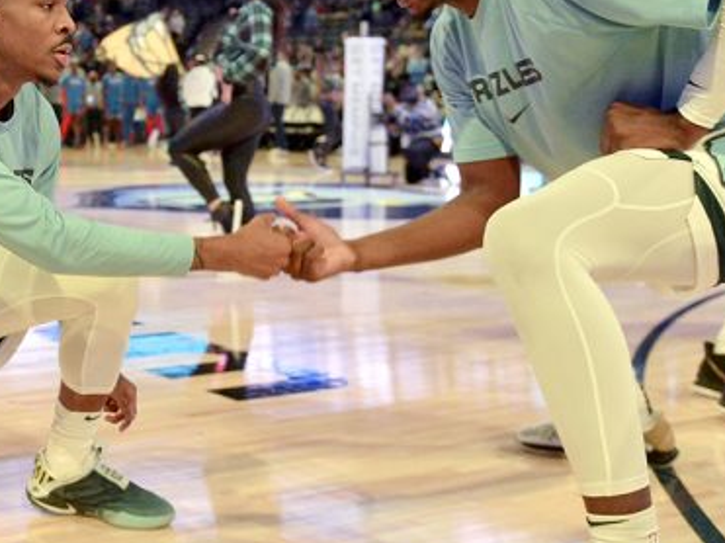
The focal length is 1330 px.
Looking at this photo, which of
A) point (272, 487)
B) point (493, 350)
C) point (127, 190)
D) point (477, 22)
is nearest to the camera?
point (477, 22)

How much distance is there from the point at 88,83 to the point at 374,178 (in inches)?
359

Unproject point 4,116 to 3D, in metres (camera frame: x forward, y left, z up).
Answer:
(2.64, 0.72, 0.31)

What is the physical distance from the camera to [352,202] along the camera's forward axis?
11098 millimetres

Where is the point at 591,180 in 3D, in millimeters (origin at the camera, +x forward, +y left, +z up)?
(2189, -368, 147)

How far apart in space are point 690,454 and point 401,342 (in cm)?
164

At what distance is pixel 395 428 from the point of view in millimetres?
3672

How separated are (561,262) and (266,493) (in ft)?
3.95

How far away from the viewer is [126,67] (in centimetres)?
1958

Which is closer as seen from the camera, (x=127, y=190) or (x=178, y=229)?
(x=178, y=229)

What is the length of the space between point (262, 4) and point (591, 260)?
5.83 meters

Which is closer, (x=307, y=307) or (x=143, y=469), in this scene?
(x=143, y=469)

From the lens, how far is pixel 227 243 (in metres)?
2.47

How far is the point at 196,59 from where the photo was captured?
19.8 meters

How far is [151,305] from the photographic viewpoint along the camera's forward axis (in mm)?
5730

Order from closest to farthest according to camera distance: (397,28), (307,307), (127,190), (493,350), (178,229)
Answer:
(493,350)
(307,307)
(178,229)
(127,190)
(397,28)

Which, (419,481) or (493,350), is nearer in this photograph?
(419,481)

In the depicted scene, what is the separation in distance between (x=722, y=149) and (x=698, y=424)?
1484 mm

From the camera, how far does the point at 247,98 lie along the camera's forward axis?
7.64 metres

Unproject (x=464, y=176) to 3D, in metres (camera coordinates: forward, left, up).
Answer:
(2.82, -0.21, 0.20)

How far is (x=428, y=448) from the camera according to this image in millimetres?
3482

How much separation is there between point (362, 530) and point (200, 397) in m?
1.30

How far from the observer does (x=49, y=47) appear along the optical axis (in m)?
2.50
